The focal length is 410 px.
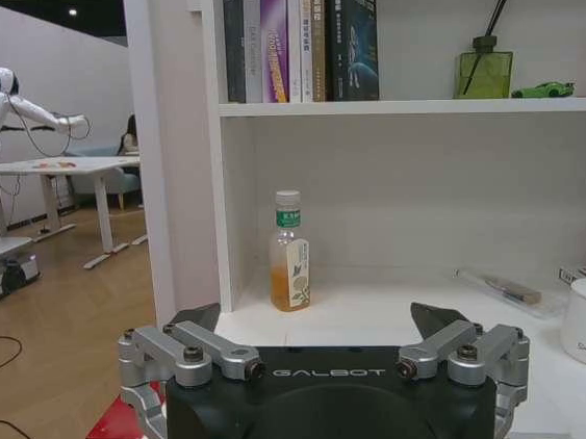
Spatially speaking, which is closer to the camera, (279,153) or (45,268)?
(279,153)

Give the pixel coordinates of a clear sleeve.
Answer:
(497, 287)

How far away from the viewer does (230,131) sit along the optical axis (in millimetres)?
684

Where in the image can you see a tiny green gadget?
[543,88]

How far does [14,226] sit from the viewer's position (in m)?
4.124

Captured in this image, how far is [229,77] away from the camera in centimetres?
66.5

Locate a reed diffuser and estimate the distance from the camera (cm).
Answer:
(483, 71), 74.8 cm

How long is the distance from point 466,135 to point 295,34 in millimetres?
406

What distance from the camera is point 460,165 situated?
831mm

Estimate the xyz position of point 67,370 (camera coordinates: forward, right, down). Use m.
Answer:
(1.836, -1.014, 0.680)

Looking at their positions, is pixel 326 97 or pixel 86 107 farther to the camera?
pixel 86 107

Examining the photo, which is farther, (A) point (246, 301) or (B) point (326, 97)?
(A) point (246, 301)

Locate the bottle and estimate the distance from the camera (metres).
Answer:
(290,254), 0.676 metres

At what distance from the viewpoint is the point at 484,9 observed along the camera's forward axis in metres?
0.756

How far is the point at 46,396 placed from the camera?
1665 mm

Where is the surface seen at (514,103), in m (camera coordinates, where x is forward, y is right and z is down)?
(0.538, 0.294, -0.154)

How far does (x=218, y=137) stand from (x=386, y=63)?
1.263 ft

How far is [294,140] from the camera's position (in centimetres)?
85.9

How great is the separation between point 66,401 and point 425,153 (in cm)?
166.1

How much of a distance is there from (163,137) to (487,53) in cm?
66.8

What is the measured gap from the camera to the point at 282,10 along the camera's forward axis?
638 millimetres
